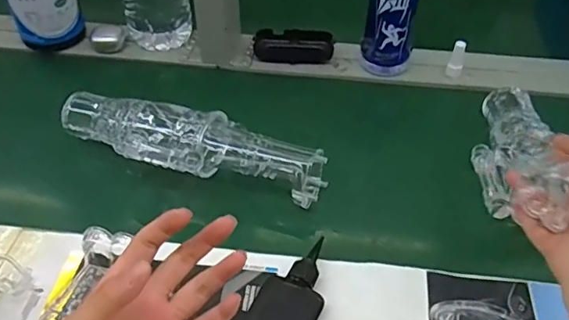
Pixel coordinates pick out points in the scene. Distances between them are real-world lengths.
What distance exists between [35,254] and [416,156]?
45.1 cm

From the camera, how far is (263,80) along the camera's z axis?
0.777 meters

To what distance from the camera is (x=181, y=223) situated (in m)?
0.336

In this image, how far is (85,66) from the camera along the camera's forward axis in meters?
0.796

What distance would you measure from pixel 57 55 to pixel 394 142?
503 millimetres

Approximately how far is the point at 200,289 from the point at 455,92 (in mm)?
454

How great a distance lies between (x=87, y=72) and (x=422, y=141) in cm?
50.1

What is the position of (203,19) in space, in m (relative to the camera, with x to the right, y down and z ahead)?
(-0.104, -0.181, 0.681)

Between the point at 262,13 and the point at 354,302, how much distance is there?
0.739 meters

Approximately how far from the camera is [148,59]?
759 millimetres

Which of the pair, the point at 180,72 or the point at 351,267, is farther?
the point at 180,72

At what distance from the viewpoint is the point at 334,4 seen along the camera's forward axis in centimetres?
105.0

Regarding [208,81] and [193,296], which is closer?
[193,296]

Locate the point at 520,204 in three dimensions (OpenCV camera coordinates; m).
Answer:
(0.197, 0.037, 0.433)

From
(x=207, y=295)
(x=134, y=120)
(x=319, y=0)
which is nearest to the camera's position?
(x=207, y=295)

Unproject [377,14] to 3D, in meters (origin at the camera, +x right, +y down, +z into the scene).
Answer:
(0.117, -0.182, 0.657)

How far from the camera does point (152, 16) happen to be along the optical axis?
0.752m

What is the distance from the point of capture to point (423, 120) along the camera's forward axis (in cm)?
68.4

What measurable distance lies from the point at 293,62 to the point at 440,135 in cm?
22.5

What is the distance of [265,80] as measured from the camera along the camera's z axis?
777 mm

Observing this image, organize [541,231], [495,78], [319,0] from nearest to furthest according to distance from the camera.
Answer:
[541,231] → [495,78] → [319,0]

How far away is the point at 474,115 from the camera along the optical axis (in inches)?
25.52

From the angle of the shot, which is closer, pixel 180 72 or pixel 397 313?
pixel 397 313
